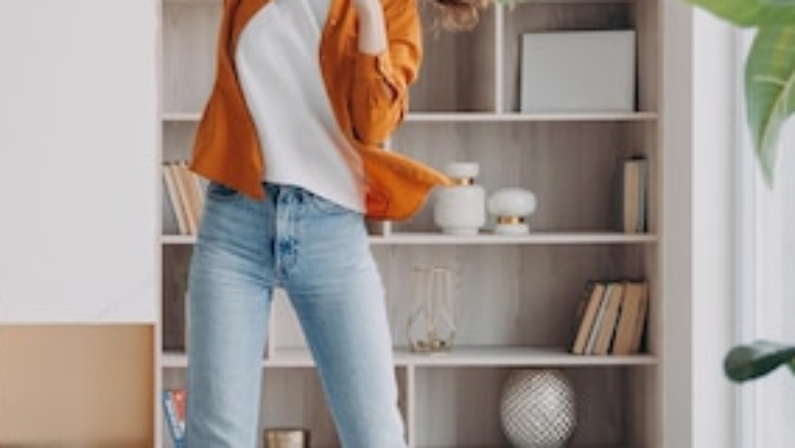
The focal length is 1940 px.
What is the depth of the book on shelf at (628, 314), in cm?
537.5
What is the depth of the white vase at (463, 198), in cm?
536.7
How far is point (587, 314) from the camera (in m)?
5.367
